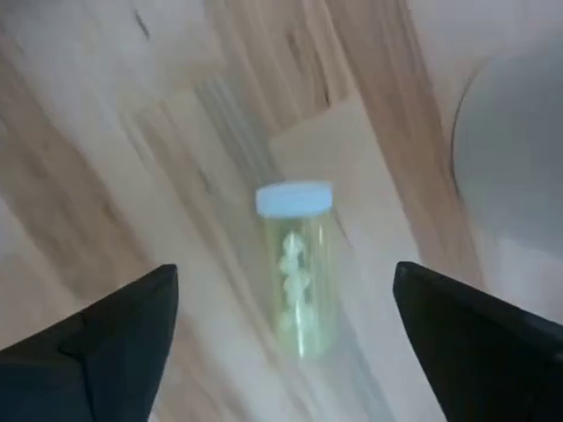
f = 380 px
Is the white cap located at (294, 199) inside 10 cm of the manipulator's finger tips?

Yes

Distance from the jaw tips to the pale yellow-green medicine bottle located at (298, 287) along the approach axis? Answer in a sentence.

Along where the gripper points, the separation between its tips and the pale yellow-green medicine bottle located at (298, 287) is 4.2 cm.

